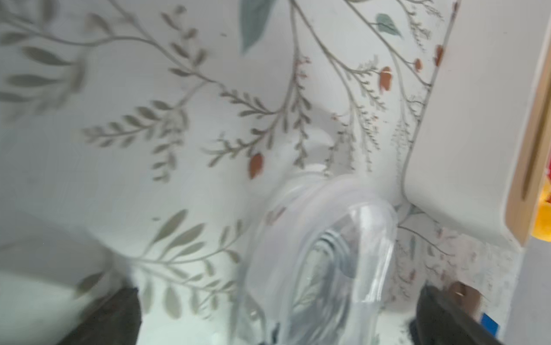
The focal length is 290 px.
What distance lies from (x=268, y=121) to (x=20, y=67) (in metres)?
0.073

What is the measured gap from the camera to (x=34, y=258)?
0.080 metres

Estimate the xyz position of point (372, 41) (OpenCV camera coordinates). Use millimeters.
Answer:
(51, -65, 144)

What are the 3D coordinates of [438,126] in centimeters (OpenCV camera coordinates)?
(11.4, -3.1, 19.7)

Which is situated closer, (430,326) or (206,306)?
(430,326)

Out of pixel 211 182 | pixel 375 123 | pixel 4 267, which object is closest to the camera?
pixel 4 267

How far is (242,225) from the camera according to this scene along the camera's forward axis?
0.118m

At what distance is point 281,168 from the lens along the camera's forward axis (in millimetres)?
125

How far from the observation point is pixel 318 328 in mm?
152

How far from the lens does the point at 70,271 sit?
8.6 cm

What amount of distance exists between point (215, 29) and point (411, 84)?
0.132 metres

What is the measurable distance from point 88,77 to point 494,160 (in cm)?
20.2

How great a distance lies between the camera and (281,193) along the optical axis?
0.418 ft

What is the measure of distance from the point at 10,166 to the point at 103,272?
0.121ft

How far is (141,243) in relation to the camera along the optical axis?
96mm

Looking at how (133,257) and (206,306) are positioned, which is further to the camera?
(206,306)

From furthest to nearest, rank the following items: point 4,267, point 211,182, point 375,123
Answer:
1. point 375,123
2. point 211,182
3. point 4,267

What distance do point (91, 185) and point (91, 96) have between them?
0.90 inches

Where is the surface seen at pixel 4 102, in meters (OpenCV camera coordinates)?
(-0.063, -0.016, 0.068)

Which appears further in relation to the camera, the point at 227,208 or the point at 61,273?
the point at 227,208

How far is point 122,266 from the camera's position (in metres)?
0.094

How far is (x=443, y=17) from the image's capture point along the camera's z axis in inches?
7.14

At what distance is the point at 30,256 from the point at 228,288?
2.54 inches
